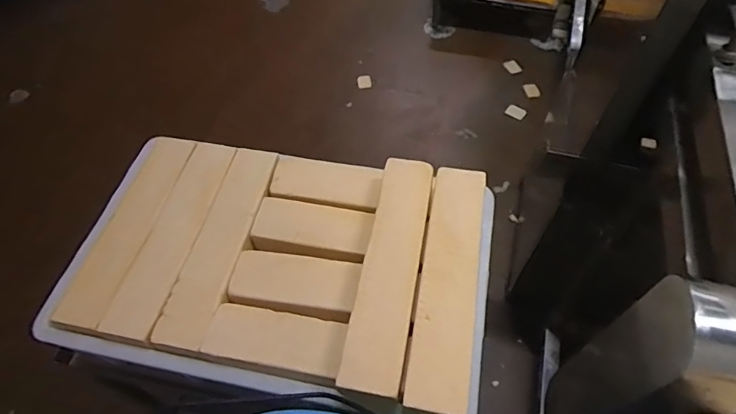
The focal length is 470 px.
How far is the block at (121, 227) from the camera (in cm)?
77.3
